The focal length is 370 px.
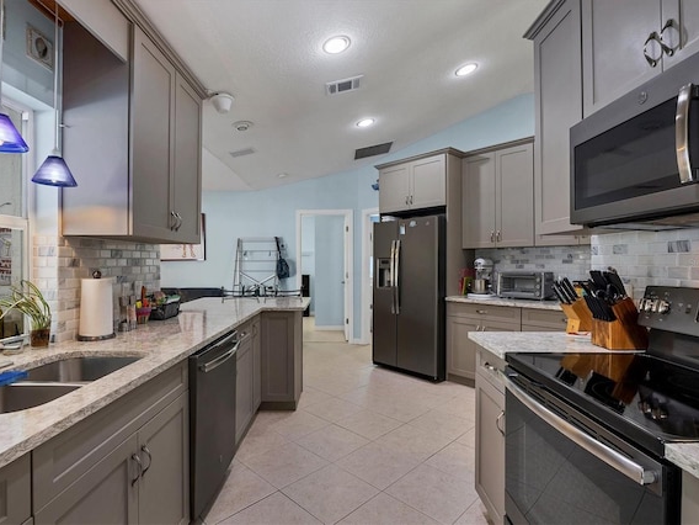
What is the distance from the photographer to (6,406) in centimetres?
120

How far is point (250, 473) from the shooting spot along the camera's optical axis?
7.15ft

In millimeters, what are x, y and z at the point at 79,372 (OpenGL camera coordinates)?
(-1135, -462, -1525)

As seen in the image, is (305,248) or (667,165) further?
(305,248)

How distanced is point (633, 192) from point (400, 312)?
10.1 feet

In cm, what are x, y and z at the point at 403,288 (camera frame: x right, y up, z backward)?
(59, -29, -413)

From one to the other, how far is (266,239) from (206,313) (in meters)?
3.78

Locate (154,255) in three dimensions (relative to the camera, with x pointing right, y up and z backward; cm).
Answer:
(-140, 5, -262)

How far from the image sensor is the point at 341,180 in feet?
19.3

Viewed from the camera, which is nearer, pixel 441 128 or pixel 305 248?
pixel 441 128

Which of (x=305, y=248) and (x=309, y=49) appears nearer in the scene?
(x=309, y=49)

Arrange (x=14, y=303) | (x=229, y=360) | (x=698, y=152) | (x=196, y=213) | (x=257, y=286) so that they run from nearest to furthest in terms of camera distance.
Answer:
1. (x=698, y=152)
2. (x=14, y=303)
3. (x=229, y=360)
4. (x=196, y=213)
5. (x=257, y=286)

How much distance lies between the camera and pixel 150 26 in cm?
181

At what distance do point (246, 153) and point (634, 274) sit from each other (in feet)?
11.7

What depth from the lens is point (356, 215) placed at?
5736 millimetres

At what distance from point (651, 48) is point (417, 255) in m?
2.83

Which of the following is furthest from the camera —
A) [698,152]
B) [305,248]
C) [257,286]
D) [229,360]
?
[305,248]

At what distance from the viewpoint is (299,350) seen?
10.5ft

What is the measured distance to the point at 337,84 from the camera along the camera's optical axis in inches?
110

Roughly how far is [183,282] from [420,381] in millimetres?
4654

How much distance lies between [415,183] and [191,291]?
4416 mm

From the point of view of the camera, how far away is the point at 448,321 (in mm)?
3869

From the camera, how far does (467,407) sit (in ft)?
10.6
